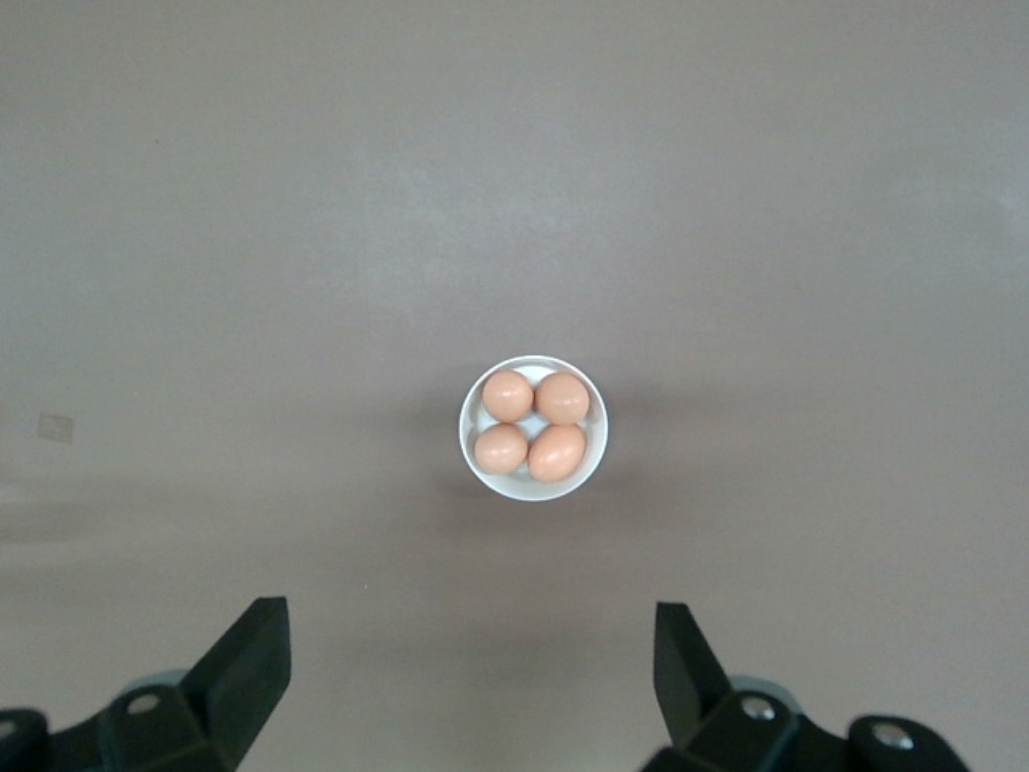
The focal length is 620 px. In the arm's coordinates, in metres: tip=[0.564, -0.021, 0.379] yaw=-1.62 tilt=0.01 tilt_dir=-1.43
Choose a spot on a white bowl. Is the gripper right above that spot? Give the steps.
White bowl: pixel (520, 486)
Where the gripper would land: (495, 415)
Error right in the picture ≈ 0.019 m
Error up in the picture ≈ -0.061 m
Picture right, in the arm's axes = (cos(yaw), sin(yaw)) = (cos(-1.62), sin(-1.62)) = (-0.049, -0.999)
Picture up, in the arm's axes = (-sin(yaw), cos(yaw)) = (0.999, -0.049)
Move = error right · picture right + error up · picture up = 0.019 · (-0.049, -0.999) + (-0.061) · (0.999, -0.049) = (-0.062, -0.016) m
Target = tip + move = (0.564, -0.021) + (-0.062, -0.016) = (0.502, -0.037) m
Length of the move = √((-0.062)² + (-0.016)²) = 0.064 m
Lined up (within 0.02 m)? 0.064 ≥ 0.02, so no
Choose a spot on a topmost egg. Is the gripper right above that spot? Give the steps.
Topmost egg: pixel (508, 390)
Where the gripper would land: (495, 415)
Error right in the picture ≈ 0.011 m
Error up in the picture ≈ 0.021 m
Picture right, in the arm's axes = (cos(yaw), sin(yaw)) = (cos(-1.62), sin(-1.62)) = (-0.049, -0.999)
Picture up, in the arm's axes = (-sin(yaw), cos(yaw)) = (0.999, -0.049)
Move = error right · picture right + error up · picture up = 0.011 · (-0.049, -0.999) + 0.021 · (0.999, -0.049) = (0.020, -0.012) m
Target = tip + move = (0.564, -0.021) + (0.020, -0.012) = (0.584, -0.033) m
Length of the move = √(0.020² + (-0.012)²) = 0.023 m
Lined up (within 0.02 m)? 0.023 ≥ 0.02, so no
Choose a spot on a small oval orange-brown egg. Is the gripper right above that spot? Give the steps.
Small oval orange-brown egg: pixel (555, 454)
Where the gripper would land: (495, 415)
Error right in the picture ≈ 0.048 m
Error up in the picture ≈ -0.033 m
Picture right, in the arm's axes = (cos(yaw), sin(yaw)) = (cos(-1.62), sin(-1.62)) = (-0.049, -0.999)
Picture up, in the arm's axes = (-sin(yaw), cos(yaw)) = (0.999, -0.049)
Move = error right · picture right + error up · picture up = 0.048 · (-0.049, -0.999) + (-0.033) · (0.999, -0.049) = (-0.035, -0.046) m
Target = tip + move = (0.564, -0.021) + (-0.035, -0.046) = (0.529, -0.067) m
Length of the move = √((-0.035)² + (-0.046)²) = 0.058 m
Lined up (within 0.02 m)? 0.058 ≥ 0.02, so no
